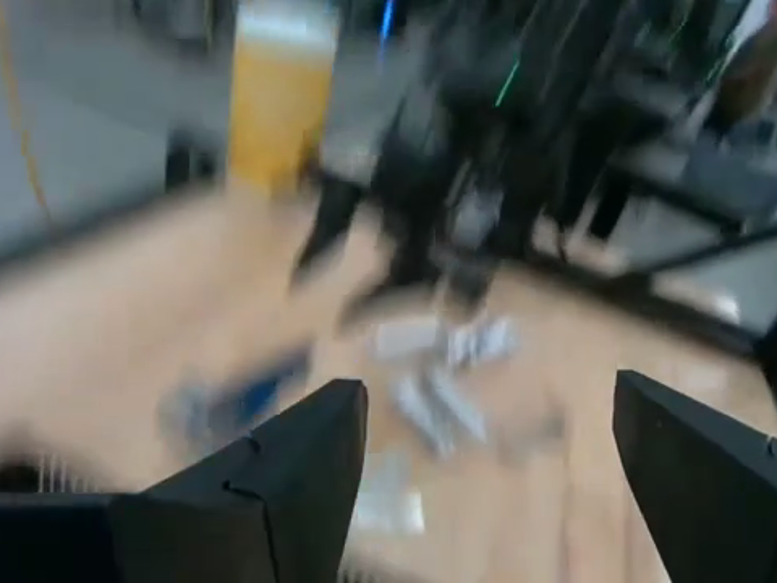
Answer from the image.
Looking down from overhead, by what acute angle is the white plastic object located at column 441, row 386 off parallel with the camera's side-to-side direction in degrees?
Roughly 61 deg.
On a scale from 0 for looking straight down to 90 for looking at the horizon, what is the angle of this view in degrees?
Roughly 55 deg.
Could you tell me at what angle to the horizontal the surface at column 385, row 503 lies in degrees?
Roughly 2 deg.
